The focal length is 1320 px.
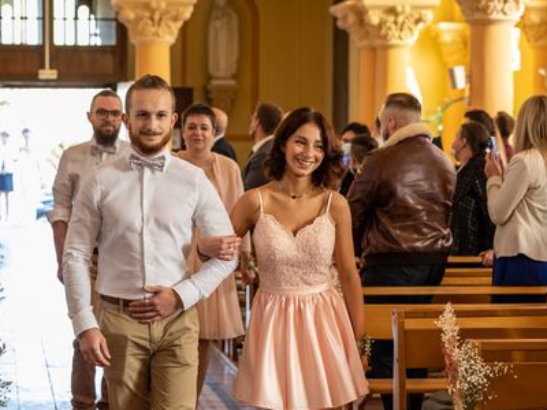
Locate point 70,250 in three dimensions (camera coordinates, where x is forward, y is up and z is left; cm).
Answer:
(490, -17, 76)

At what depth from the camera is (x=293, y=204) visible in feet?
17.4

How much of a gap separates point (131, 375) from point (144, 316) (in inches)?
9.9

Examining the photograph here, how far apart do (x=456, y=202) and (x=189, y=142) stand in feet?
8.50

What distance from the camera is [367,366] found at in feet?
17.9

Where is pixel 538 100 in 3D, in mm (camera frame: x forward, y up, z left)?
(7351, 579, -1465)

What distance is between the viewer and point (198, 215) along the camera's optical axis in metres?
4.96

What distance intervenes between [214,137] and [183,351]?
9.78ft

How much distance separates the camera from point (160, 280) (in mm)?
4847

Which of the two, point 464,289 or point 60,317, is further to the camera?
point 60,317

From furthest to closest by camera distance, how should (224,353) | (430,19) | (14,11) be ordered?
(14,11), (430,19), (224,353)

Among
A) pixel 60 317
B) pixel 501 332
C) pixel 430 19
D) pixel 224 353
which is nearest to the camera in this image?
pixel 501 332

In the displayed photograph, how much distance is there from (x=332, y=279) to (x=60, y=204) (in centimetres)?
149

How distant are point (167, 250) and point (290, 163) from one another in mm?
695

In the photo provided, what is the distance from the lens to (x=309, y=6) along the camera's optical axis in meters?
28.4

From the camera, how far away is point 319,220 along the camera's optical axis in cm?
522

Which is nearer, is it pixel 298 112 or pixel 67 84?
pixel 298 112

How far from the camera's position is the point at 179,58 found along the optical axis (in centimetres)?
2816

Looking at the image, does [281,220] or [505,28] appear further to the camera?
[505,28]

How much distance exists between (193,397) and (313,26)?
78.9 feet

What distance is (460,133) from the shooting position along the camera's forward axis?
8.95m

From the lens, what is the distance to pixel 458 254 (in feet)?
33.1

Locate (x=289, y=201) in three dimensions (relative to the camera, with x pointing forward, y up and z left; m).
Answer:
(5.30, 0.01, -0.06)
